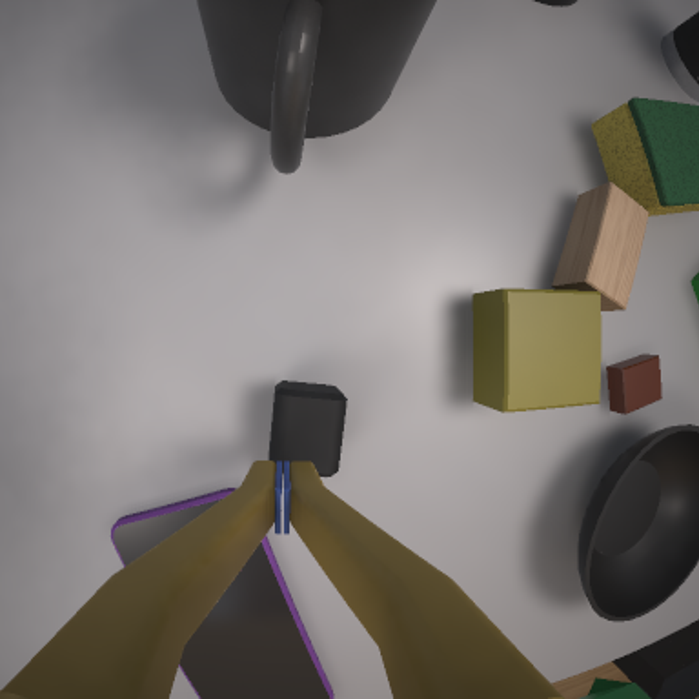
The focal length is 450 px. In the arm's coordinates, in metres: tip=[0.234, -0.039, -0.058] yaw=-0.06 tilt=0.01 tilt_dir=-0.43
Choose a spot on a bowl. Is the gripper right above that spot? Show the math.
Bowl: at (650, 521)
Where the gripper would land: (282, 465)
Gap right in the picture ≈ 0.223 m
Gap up in the picture ≈ -0.061 m
Picture right, in the arm's axes = (cos(yaw), sin(yaw)) = (cos(-0.06), sin(-0.06)) = (0.998, -0.060)
Picture up, in the arm's axes = (-sin(yaw), cos(yaw)) = (0.060, 0.998)
Move = gap right × picture right + gap up × picture up = 0.223 × (0.998, -0.060) + (-0.061) × (0.060, 0.998) = (0.219, -0.074) m
Goal = tip + move = (0.234, -0.039) + (0.219, -0.074) = (0.453, -0.113) m
Length of the move = √(0.219² + (-0.074)²) = 0.231 m
Lined up (within 0.02 m)? 0.231 ≥ 0.02, so no
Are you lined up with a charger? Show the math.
Charger: at (308, 426)
Where the gripper would land: (282, 465)
Gap right in the picture ≈ 0.010 m
Gap up in the picture ≈ 0.015 m
Picture right, in the arm's axes = (cos(yaw), sin(yaw)) = (cos(-0.06), sin(-0.06)) = (0.998, -0.060)
Picture up, in the arm's axes = (-sin(yaw), cos(yaw)) = (0.060, 0.998)
Move = gap right × picture right + gap up × picture up = 0.010 × (0.998, -0.060) + 0.015 × (0.060, 0.998) = (0.011, 0.014) m
Goal = tip + move = (0.234, -0.039) + (0.011, 0.014) = (0.245, -0.025) m
Length of the move = √(0.011² + 0.014²) = 0.018 m
Lined up (within 0.02 m)? 0.018 < 0.02, so yes
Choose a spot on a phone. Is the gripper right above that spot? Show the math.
Phone: at (244, 621)
Where the gripper would land: (282, 465)
Gap right in the picture ≈ -0.018 m
Gap up in the picture ≈ -0.089 m
Picture right, in the arm's axes = (cos(yaw), sin(yaw)) = (cos(-0.06), sin(-0.06)) = (0.998, -0.060)
Picture up, in the arm's axes = (-sin(yaw), cos(yaw)) = (0.060, 0.998)
Move = gap right × picture right + gap up × picture up = -0.018 × (0.998, -0.060) + (-0.089) × (0.060, 0.998) = (-0.023, -0.088) m
Goal = tip + move = (0.234, -0.039) + (-0.023, -0.088) = (0.211, -0.127) m
Length of the move = √((-0.023)² + (-0.088)²) = 0.091 m
Lined up (within 0.02 m)? 0.091 ≥ 0.02, so no
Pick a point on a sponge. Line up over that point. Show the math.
Sponge: at (668, 155)
Where the gripper would land: (282, 465)
Gap right in the picture ≈ 0.188 m
Gap up in the picture ≈ 0.142 m
Picture right, in the arm's axes = (cos(yaw), sin(yaw)) = (cos(-0.06), sin(-0.06)) = (0.998, -0.060)
Picture up, in the arm's axes = (-sin(yaw), cos(yaw)) = (0.060, 0.998)
Move = gap right × picture right + gap up × picture up = 0.188 × (0.998, -0.060) + 0.142 × (0.060, 0.998) = (0.196, 0.130) m
Goal = tip + move = (0.234, -0.039) + (0.196, 0.130) = (0.430, 0.091) m
Length of the move = √(0.196² + 0.130²) = 0.235 m
Lined up before moving (within 0.02 m)? 0.235 ≥ 0.02, so no
